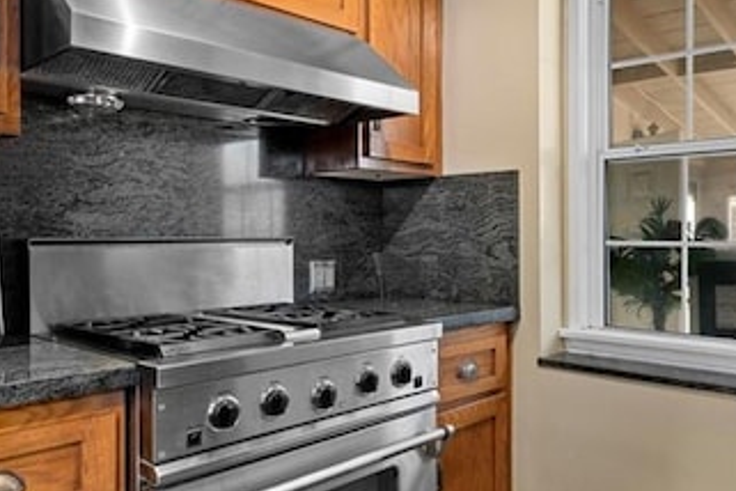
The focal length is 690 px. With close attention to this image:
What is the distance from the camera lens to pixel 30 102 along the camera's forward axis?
6.23 feet

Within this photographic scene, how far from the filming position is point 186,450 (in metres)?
1.41

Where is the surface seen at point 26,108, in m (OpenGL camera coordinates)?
(-0.85, 0.34, -1.89)

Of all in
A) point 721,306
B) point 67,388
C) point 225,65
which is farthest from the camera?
point 721,306

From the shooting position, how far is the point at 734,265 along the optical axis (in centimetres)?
188

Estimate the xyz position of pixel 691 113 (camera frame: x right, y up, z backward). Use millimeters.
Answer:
(969, 395, -1964)

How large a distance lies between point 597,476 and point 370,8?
162cm

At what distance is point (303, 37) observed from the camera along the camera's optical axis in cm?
191

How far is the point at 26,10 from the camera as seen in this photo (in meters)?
1.55

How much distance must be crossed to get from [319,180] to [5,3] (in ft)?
3.85

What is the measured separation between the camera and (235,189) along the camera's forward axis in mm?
2292

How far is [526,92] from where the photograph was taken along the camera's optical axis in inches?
87.7

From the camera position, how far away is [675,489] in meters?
1.84

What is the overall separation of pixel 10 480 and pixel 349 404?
0.72 m

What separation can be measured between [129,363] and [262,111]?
86 centimetres

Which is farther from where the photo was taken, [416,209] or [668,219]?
[416,209]

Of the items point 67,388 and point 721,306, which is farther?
point 721,306

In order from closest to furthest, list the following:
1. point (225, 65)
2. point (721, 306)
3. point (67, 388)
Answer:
point (67, 388), point (225, 65), point (721, 306)

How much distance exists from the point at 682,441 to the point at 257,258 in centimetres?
141

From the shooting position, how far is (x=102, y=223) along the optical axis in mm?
2009

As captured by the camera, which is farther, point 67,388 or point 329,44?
point 329,44

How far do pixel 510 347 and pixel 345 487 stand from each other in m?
0.79

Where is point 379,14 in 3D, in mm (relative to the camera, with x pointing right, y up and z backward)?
(48, 743, -2253)
